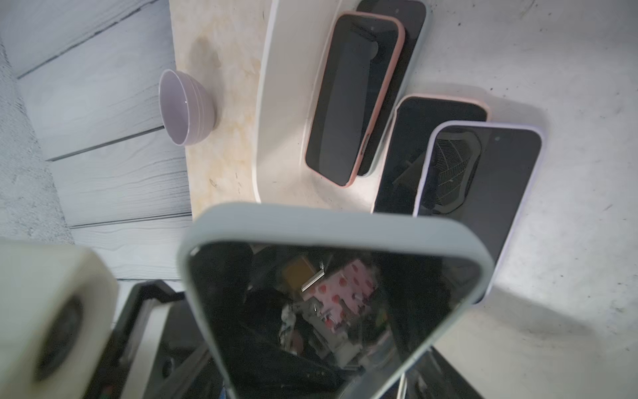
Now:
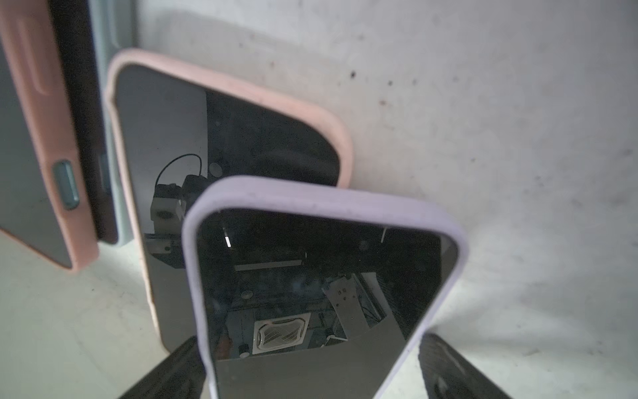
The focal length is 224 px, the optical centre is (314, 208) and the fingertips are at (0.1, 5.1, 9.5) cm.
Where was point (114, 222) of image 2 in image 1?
[371, 157]
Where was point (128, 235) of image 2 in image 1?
[375, 164]
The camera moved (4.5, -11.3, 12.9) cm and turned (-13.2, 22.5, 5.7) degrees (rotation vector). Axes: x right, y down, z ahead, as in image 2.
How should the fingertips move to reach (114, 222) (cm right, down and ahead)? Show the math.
In image 1: (371, 157)
Lens distortion: small
With the camera's turn undone = (371, 157) rotated by (13.2, -22.5, -5.7) degrees = (274, 98)
Shift in x = 274 - 114 = 160 px
Pixels from centre = 274 - 314 = -40 px
Depth = (focal length * move right - pixels from centre * move ahead) / shift = (224 * 4.5 - (-40) * 12.9) / 160 = (1008 - (-516)) / 160 = 1524 / 160 = 9.5 cm
Right of the camera = (x - centre x) * depth / focal length = (114 - 314) * 9.5 / 224 = -8.5 cm
Down from the camera = (y - centre y) * depth / focal length = (222 - 208) * 9.5 / 224 = 0.6 cm
From the fingertips = (right, down, depth) - fingertips = (-8.5, 0.6, 9.5) - (0.1, 5.1, 9.5) = (-8.6, -4.5, 0.0) cm
Between the fingers? no
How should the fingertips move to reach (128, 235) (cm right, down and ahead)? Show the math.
In image 1: (375, 164)
Lens distortion: small
With the camera's turn undone = (375, 164) rotated by (13.2, -22.5, -5.7) degrees = (279, 106)
Shift in x = 279 - 128 = 151 px
Pixels from centre = 279 - 314 = -35 px
Depth = (focal length * move right - pixels from centre * move ahead) / shift = (224 * 4.5 - (-35) * 12.9) / 151 = (1008 - (-451.5)) / 151 = 1459.5 / 151 = 9.7 cm
Right of the camera = (x - centre x) * depth / focal length = (128 - 314) * 9.7 / 224 = -8.1 cm
Down from the camera = (y - centre y) * depth / focal length = (235 - 208) * 9.7 / 224 = 1.2 cm
From the fingertips = (right, down, depth) - fingertips = (-8.1, 1.2, 9.7) - (0.1, 5.1, 9.5) = (-8.2, -3.9, 0.2) cm
Between the fingers? no
